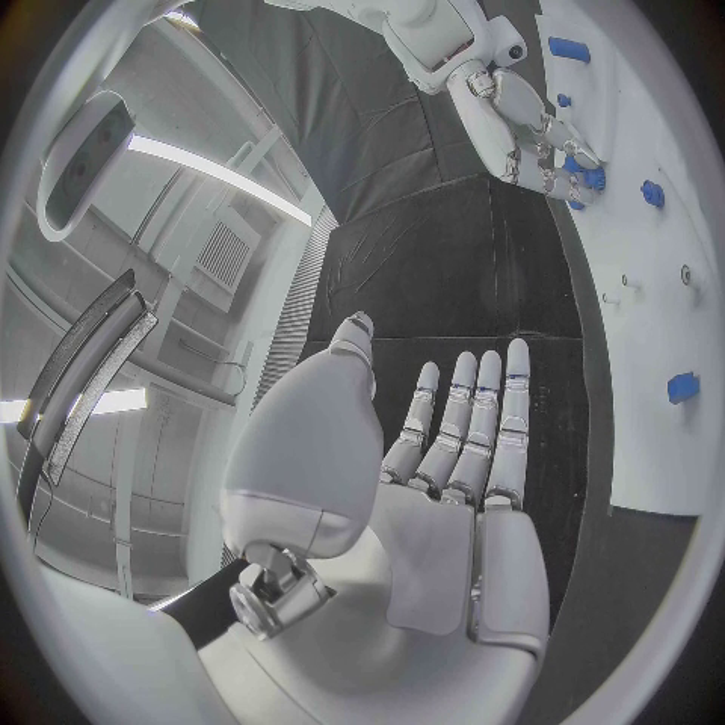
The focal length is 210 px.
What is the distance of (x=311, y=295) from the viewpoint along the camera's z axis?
148.5 centimetres

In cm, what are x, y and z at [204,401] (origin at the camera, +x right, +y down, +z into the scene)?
(-152.4, 27.8, 155.3)

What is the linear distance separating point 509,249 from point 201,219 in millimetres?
2180

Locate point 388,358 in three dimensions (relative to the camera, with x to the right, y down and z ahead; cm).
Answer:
(9.9, -2.0, 89.7)

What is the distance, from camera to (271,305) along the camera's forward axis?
187.2cm

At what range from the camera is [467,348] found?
677 millimetres

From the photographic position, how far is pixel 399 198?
114.2 cm

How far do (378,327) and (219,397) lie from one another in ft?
5.60

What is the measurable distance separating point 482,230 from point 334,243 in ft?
3.45

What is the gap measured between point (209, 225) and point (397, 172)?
5.176 feet

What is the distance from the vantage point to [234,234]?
1.82 metres

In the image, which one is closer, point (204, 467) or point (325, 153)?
point (325, 153)

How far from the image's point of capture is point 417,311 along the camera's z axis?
0.87 metres

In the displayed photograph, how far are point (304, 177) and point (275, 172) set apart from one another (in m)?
0.49

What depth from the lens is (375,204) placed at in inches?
49.27

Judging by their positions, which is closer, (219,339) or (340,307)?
(340,307)

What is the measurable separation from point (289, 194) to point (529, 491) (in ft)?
10.42

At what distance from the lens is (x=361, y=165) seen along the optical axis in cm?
105.1

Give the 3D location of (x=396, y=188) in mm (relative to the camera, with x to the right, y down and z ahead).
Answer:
(191, -899, 1109)

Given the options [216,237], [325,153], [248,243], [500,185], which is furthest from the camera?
[248,243]

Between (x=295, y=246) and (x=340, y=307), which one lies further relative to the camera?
(x=295, y=246)

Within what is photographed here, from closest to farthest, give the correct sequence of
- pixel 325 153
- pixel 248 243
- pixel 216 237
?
1. pixel 325 153
2. pixel 216 237
3. pixel 248 243

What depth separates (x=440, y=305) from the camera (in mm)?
808
